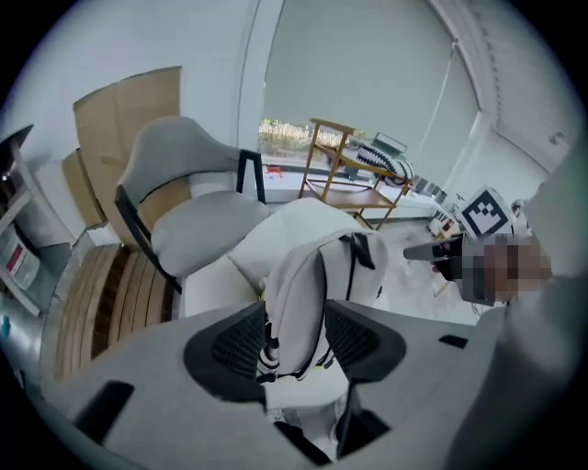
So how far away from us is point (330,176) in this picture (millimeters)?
Roughly 568mm
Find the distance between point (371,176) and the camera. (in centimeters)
Roughly 116.1cm
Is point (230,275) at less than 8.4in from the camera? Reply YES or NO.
NO
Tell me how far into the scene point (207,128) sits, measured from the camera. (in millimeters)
Roughly 482mm
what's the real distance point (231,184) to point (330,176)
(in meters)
Roughly 0.518m
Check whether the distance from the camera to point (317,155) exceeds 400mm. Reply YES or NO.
YES
